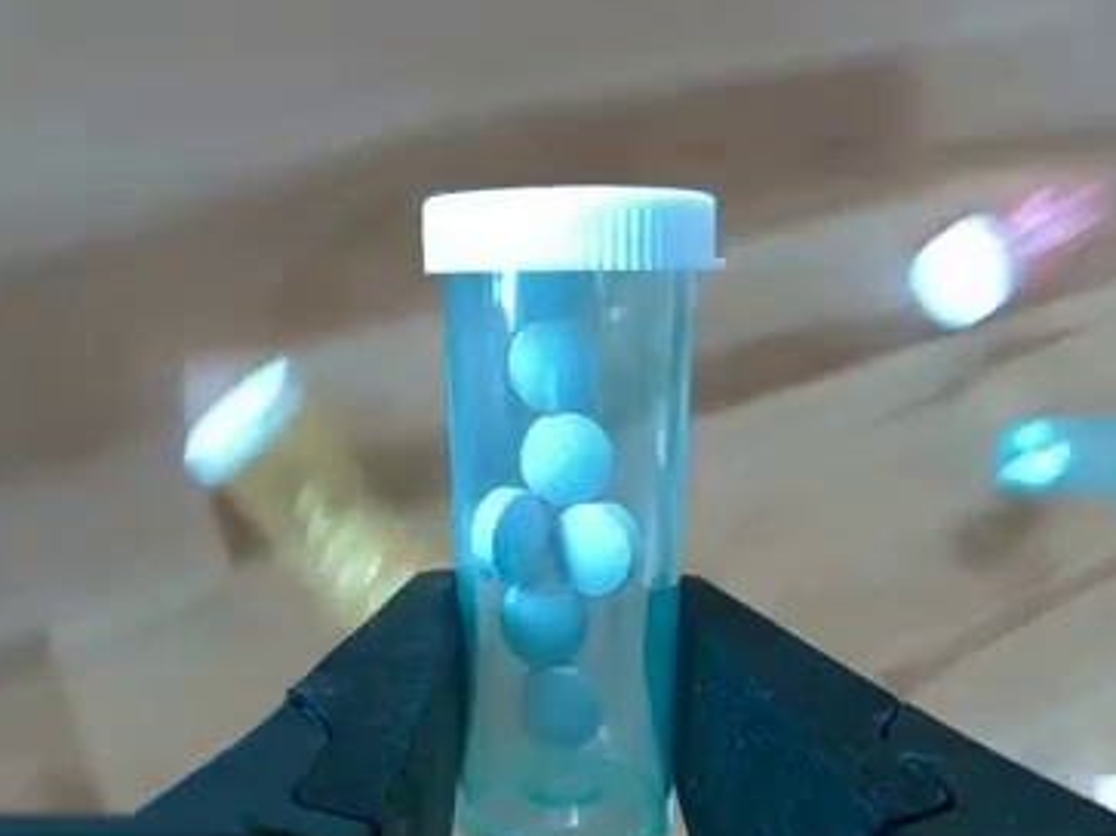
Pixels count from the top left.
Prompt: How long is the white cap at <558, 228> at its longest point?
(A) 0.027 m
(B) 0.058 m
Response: (A) 0.027 m

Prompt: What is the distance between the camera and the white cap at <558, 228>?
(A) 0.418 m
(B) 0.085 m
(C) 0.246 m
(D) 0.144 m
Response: (B) 0.085 m

